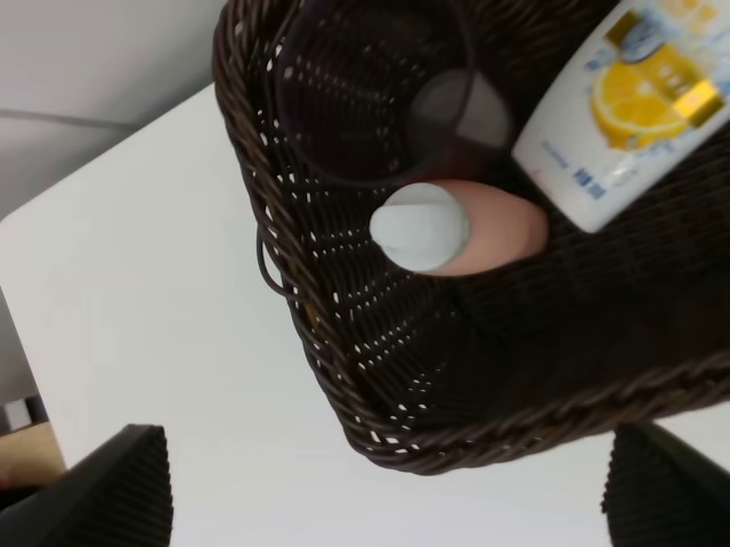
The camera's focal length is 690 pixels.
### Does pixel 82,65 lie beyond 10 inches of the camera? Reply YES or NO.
YES.

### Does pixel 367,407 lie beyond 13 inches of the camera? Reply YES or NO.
NO.

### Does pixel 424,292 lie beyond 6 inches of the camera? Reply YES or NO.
YES.

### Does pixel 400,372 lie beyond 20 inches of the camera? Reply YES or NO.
NO.

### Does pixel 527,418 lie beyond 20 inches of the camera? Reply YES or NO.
NO.

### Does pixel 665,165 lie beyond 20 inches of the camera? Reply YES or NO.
NO.

